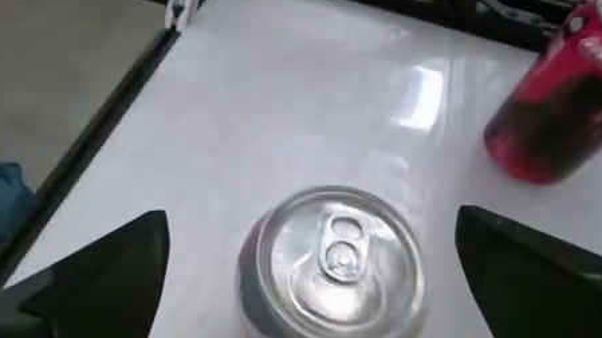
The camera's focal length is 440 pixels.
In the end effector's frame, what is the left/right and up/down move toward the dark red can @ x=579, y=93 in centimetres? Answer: 16.5 to the right, 0.6 up
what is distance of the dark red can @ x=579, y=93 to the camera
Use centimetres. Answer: 24.6
